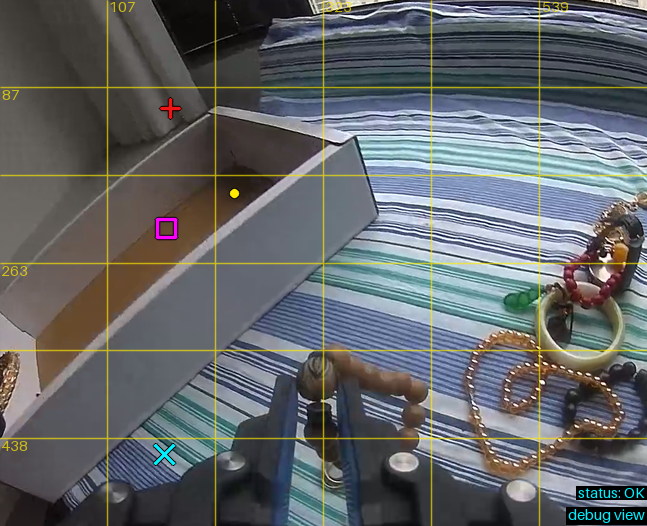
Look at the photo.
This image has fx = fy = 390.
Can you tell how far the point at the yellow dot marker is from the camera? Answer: 54.6cm
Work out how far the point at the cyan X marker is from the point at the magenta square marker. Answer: 35.1cm
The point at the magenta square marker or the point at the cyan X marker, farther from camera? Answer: The point at the magenta square marker
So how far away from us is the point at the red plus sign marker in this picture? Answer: 87.6cm
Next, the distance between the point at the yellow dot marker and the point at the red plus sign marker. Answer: 51.4cm
